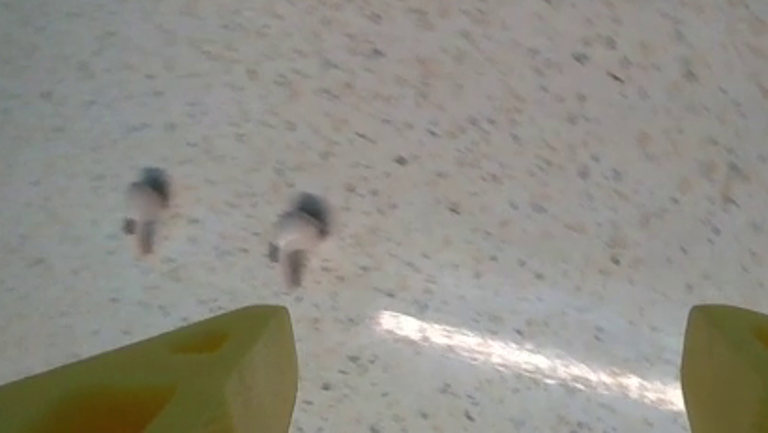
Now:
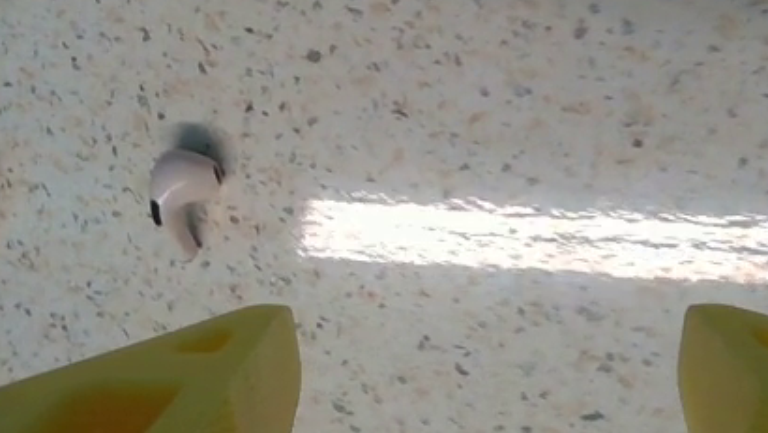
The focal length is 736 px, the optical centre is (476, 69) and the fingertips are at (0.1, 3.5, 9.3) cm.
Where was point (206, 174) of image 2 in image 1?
[313, 231]
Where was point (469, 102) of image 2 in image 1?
[502, 211]
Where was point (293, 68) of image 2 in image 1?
[386, 166]
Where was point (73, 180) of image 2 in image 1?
[220, 221]
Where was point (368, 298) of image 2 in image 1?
[409, 345]
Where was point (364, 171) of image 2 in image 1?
[422, 249]
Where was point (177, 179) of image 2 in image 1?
[292, 231]
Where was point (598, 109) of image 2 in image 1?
[590, 231]
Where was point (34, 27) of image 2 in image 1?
[219, 109]
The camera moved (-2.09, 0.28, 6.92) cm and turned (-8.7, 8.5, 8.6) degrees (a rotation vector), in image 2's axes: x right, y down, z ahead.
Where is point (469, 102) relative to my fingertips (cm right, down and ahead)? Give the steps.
In image 1: (502, 211)
Lens distortion: small
Corrected for the turn = (502, 211) rotated by (8.7, -8.5, -8.6) degrees = (406, 101)
Shift in x = 406 - 469 = -63 px
Pixels from centre = 406 - 476 = -70 px
Depth = (focal length * move right - pixels from centre * move ahead) / shift = (736 * (-2.09) - (-70) * 6.92) / (-63) = (-1538.24 - (-484.4)) / (-63) = -1053.84 / (-63) = 16.7 cm
Right of the camera = (x - centre x) * depth / focal length = (469 - 476) * 16.7 / 736 = -0.2 cm
Down from the camera = (y - centre y) * depth / focal length = (102 - 69) * 16.7 / 736 = 0.7 cm
From the fingertips = (right, down, depth) - fingertips = (-0.2, 0.7, 16.7) - (0.1, 3.5, 9.3) = (-0.3, -2.8, 7.4) cm
Between the fingers? no
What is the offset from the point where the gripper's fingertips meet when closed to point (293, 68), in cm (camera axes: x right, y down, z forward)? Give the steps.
In image 1: (386, 166)
Lens distortion: small, but there's too little parallax to triangulate reliably
Estimated depth ≈ 17.5 cm
Right of the camera = (x - centre x) * depth / focal length = (293 - 476) * 17.5 / 736 = -4.4 cm
Down from the camera = (y - centre y) * depth / focal length = (68 - 69) * 17.5 / 736 = 0.0 cm
From the fingertips = (right, down, depth) - fingertips = (-4.4, 0.0, 17.5) - (0.1, 3.5, 9.3) = (-4.5, -3.5, 8.2) cm
Between the fingers? no
